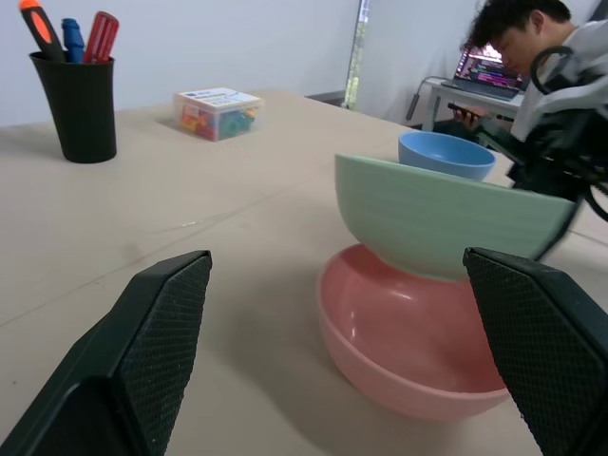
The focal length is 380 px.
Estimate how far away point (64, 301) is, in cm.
27.1
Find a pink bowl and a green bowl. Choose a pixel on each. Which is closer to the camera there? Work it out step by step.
Pink bowl: at (404, 334), depth ≈ 26.1 cm
Green bowl: at (416, 218), depth ≈ 19.5 cm
Compare the depths: 19.5 < 26.1
Closer: green bowl
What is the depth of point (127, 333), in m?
0.06
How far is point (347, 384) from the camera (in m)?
0.23
